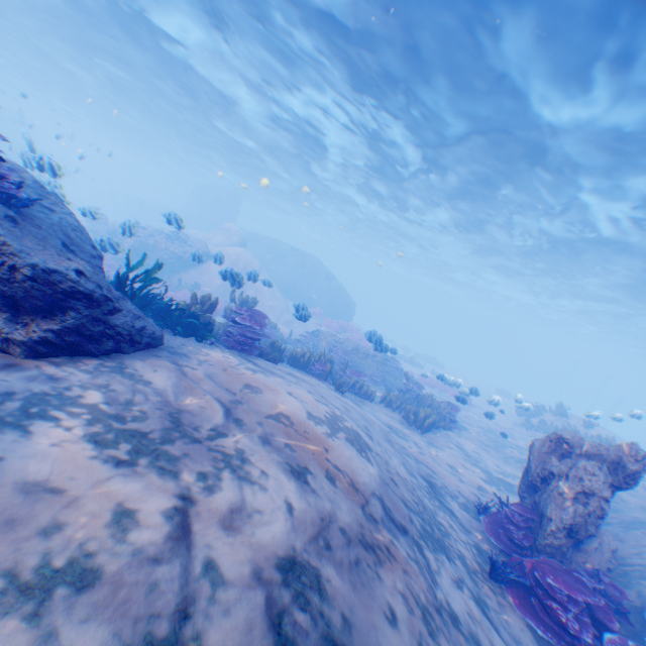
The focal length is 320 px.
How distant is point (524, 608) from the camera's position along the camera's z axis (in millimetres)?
4938

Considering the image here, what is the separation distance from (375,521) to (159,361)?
3626mm

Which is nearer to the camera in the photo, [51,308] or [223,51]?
[51,308]

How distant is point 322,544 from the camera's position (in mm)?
2873

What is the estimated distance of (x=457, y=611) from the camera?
388 centimetres

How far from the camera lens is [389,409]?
1323 cm

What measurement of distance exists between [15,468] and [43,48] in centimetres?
3817

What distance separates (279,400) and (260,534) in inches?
101

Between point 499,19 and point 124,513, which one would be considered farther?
point 499,19

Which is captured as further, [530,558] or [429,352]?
[429,352]

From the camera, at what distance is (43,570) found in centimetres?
171

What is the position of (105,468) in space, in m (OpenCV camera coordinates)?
(-1.68, 1.12, 2.49)

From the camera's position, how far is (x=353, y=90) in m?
15.2

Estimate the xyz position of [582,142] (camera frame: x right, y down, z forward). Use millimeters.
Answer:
(10272, -7121, 12766)

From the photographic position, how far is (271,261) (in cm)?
3412

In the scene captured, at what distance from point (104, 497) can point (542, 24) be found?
1411 centimetres

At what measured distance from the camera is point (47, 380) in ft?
10.9

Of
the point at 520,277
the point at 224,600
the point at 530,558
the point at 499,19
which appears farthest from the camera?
the point at 520,277

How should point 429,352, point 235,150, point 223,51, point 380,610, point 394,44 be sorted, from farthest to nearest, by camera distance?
point 429,352
point 235,150
point 223,51
point 394,44
point 380,610

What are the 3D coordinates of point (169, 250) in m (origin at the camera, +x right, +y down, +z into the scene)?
(-9.97, -4.67, 20.92)

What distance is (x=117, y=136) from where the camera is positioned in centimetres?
4694

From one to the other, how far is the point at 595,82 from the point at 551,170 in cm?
549

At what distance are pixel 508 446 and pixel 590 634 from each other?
1066 centimetres
